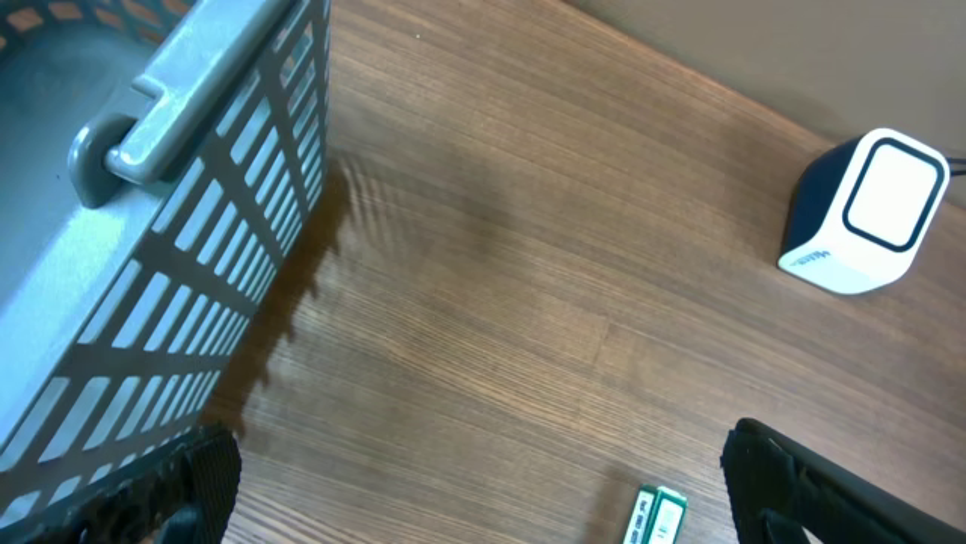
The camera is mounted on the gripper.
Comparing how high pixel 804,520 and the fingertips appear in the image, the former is lower.
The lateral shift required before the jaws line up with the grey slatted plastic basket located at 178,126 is 66 millimetres to the left.
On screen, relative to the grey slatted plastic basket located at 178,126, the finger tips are lower.
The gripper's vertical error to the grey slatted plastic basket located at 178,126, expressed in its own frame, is 54 millimetres up.
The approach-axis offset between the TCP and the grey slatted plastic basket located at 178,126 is 40 millimetres.
